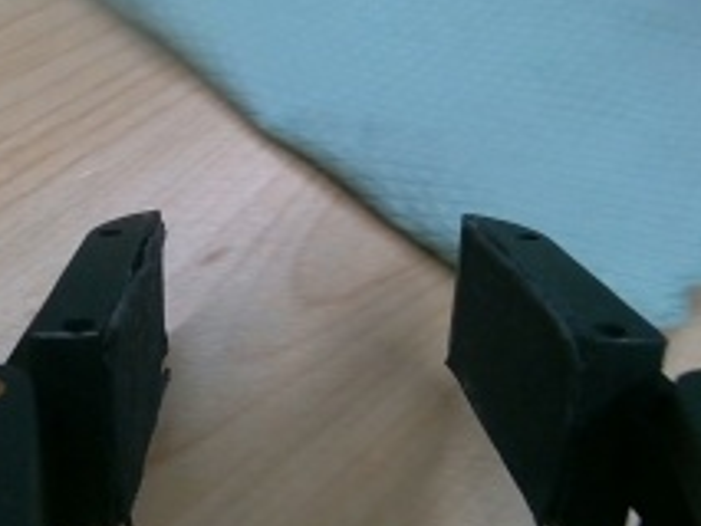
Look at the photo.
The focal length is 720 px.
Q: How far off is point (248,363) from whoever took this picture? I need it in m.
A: about 0.111m
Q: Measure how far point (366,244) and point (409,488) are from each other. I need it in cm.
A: about 4.1cm
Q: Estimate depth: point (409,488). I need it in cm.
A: about 10.7cm
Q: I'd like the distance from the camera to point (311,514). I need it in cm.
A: about 10.3cm
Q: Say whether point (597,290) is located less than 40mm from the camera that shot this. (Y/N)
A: N
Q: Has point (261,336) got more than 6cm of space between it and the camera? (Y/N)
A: Y
